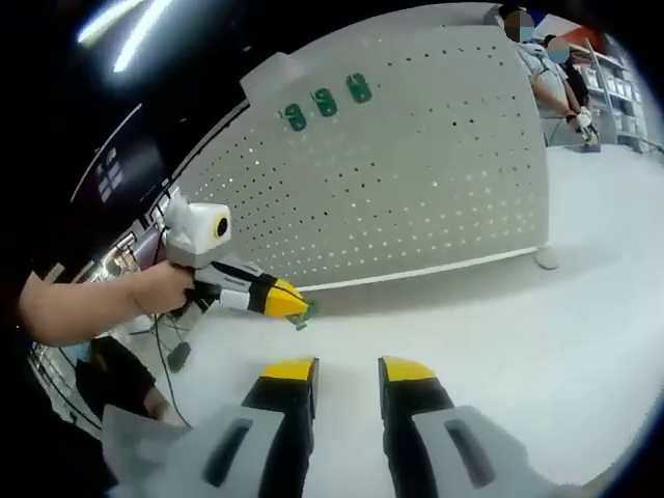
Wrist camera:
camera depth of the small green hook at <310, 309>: 24cm
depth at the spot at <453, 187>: 27cm
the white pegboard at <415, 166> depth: 27cm
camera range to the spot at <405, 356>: 25cm
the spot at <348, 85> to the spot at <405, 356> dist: 37cm
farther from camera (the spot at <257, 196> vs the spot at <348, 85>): The spot at <257, 196>
